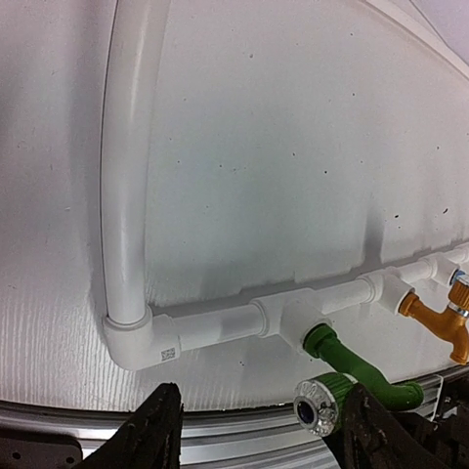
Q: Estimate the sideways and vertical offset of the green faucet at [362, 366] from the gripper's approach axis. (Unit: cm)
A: right 6.8 and down 9.6
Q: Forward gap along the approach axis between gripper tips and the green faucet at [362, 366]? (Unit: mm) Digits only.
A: 93
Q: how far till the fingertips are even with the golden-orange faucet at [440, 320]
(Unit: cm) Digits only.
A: 17.2
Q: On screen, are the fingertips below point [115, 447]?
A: no
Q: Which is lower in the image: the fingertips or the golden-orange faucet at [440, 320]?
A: the fingertips
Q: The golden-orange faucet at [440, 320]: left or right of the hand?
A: right
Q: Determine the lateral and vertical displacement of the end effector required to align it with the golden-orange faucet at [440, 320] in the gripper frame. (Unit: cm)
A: right 18.0 and down 13.0
